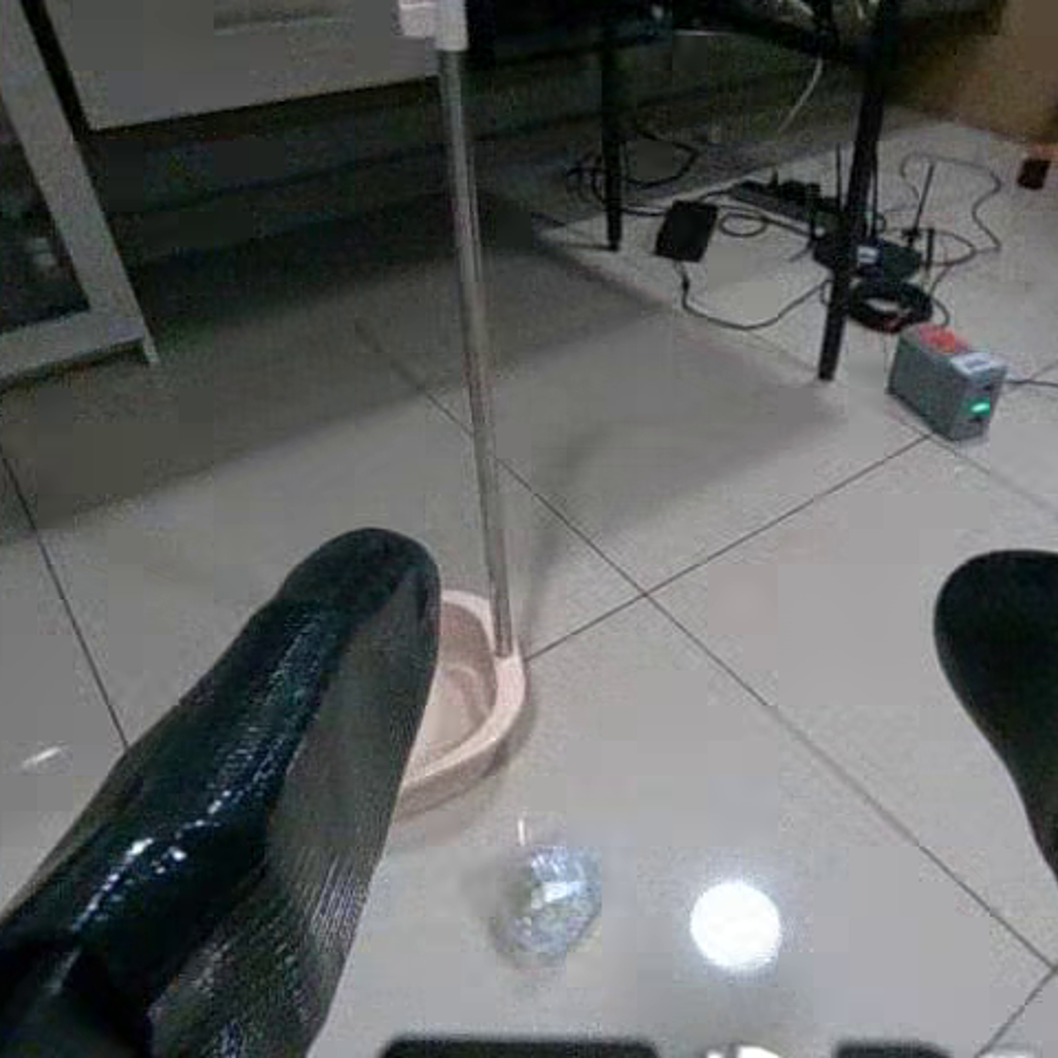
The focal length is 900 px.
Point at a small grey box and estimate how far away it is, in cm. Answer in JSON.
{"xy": [953, 380], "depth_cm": 119.8}
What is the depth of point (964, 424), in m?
1.21
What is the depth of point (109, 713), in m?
0.86
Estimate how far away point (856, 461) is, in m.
1.19
